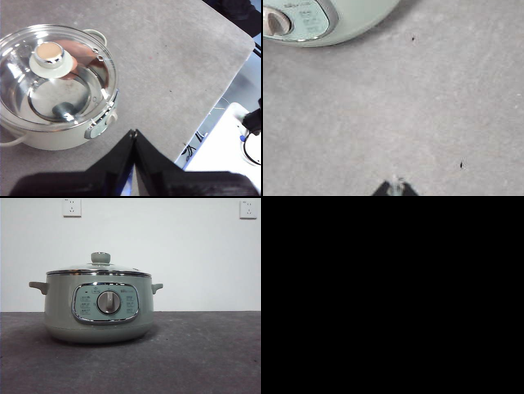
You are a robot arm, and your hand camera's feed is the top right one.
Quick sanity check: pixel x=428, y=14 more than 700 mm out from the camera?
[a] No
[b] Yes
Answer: a
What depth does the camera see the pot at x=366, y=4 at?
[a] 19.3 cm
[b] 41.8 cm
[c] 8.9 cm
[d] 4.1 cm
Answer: b
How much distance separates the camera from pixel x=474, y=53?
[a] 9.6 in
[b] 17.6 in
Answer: b
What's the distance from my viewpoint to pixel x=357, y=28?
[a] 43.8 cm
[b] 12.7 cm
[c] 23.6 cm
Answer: a
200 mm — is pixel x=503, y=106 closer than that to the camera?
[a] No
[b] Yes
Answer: a
